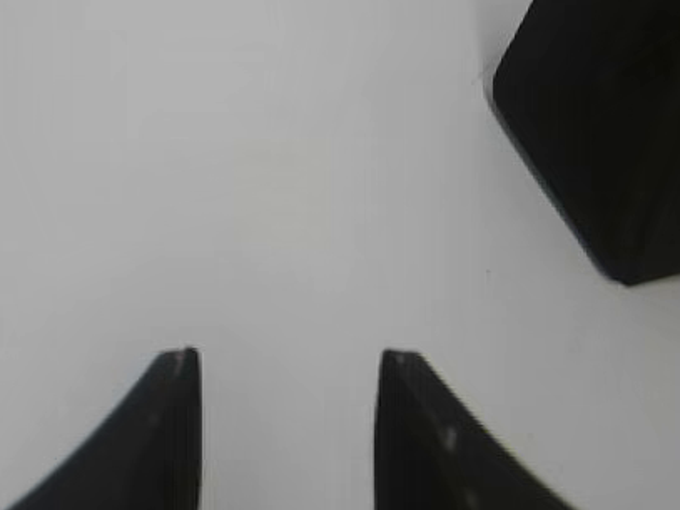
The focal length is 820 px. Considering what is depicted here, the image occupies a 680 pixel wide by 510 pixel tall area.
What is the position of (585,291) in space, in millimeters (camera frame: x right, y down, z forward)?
(126, 18, 441)

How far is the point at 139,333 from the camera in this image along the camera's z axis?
39.7cm

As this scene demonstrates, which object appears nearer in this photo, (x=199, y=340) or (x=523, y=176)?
(x=199, y=340)

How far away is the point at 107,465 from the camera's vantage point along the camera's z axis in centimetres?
8.5

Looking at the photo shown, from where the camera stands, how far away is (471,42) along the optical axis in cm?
54.6

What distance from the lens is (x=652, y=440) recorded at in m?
0.394

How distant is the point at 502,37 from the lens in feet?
1.808

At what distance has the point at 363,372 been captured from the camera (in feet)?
1.309

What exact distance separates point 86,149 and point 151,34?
10.6cm

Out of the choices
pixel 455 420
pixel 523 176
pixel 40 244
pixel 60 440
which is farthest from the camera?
pixel 523 176

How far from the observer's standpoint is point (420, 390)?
0.348ft

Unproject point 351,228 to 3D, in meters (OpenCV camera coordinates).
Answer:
(0.006, -0.015, 0.449)

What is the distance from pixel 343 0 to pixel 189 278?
24.7 cm

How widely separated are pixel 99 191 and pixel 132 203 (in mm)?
21

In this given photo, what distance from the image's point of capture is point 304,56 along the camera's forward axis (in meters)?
0.523

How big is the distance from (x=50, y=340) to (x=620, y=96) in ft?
0.956

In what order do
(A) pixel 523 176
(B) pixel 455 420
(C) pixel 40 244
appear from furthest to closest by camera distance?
1. (A) pixel 523 176
2. (C) pixel 40 244
3. (B) pixel 455 420

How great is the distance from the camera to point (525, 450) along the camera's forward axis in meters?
0.384

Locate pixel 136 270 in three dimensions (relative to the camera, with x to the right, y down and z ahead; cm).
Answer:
(-10.5, 0.8, 41.8)

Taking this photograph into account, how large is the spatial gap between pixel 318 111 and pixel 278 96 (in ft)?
0.089

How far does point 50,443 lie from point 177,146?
0.184 metres

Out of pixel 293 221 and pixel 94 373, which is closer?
pixel 94 373

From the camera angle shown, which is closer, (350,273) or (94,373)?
(94,373)
